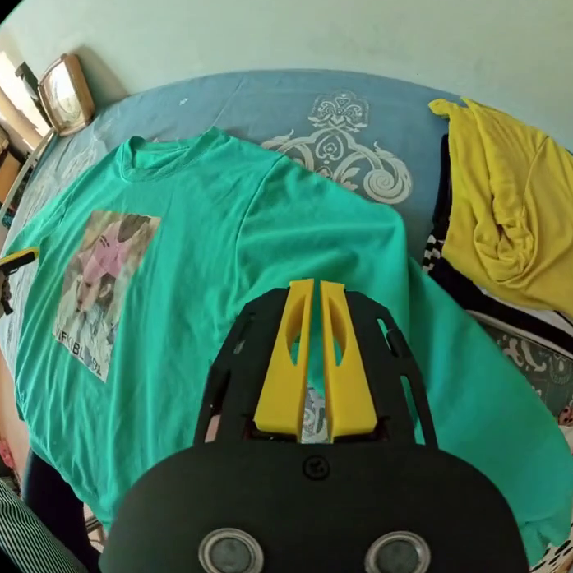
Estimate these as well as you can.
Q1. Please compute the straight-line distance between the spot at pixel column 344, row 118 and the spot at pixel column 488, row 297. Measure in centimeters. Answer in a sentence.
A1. The spot at pixel column 488, row 297 lies at a distance from the spot at pixel column 344, row 118 of about 44 centimeters.

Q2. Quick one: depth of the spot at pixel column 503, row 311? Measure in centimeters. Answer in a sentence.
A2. The spot at pixel column 503, row 311 has a depth from the camera of 22 centimeters.

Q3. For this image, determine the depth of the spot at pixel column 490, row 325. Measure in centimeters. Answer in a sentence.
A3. The estimated depth of the spot at pixel column 490, row 325 from the camera is 25 centimeters.

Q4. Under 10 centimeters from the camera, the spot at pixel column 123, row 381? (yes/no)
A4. No.

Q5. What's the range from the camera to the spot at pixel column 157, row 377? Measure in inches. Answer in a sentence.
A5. The camera sees the spot at pixel column 157, row 377 at a depth of 12 inches.

